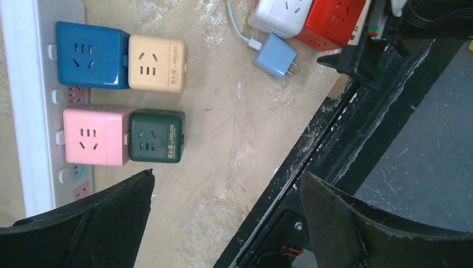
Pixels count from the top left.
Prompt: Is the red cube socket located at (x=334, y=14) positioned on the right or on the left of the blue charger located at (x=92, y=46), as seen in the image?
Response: Right.

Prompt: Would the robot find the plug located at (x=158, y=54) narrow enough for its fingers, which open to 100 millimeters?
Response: Yes.

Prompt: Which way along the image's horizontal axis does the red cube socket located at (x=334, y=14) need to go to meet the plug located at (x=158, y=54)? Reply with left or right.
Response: Left.

